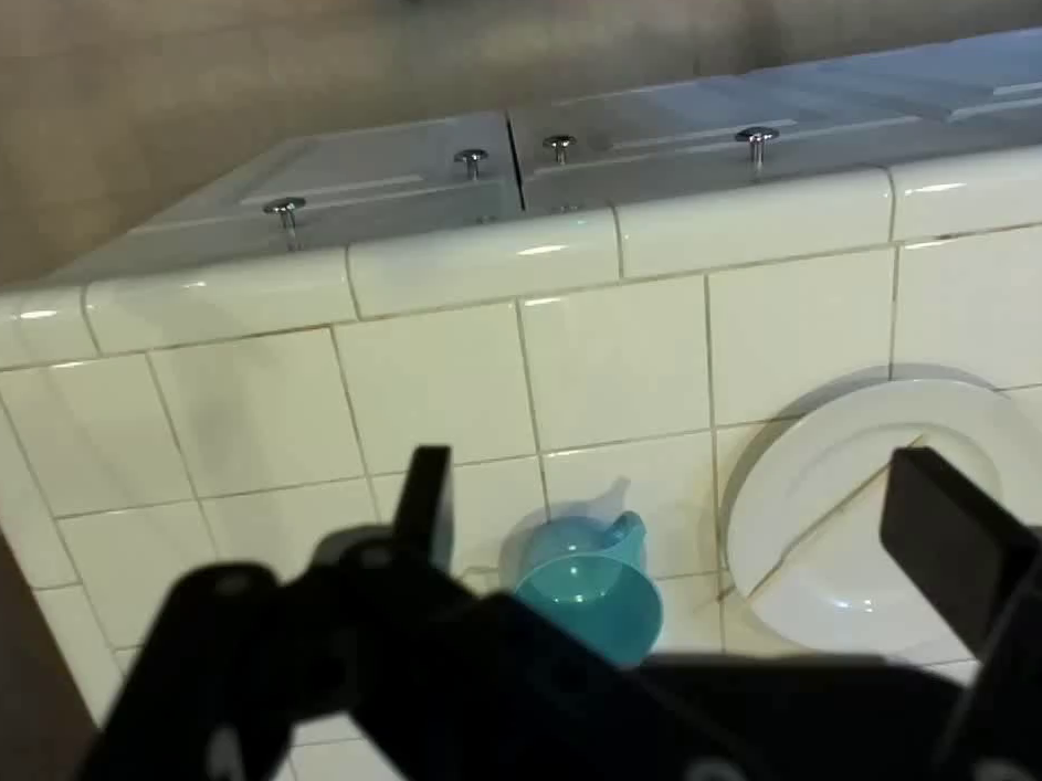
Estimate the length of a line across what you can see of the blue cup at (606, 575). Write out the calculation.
Actual size ≈ 9.5 cm
Endpoints: (536, 528), (661, 613)
Size in pixels = √((661 − 536)² + (613 − 528)²) = 151 px
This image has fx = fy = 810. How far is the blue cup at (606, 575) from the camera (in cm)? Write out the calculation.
Distance = focal length × actual size / size in pixels = 810 × 9.5 / 151 = 51.0 cm
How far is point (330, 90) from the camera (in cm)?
133.6
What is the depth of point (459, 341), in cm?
48.8
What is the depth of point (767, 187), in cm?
46.4
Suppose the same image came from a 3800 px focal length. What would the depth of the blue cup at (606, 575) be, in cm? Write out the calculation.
Distance = focal length × actual size / size in pixels = 3800 × 9.5 / 151 = 239.1 cm
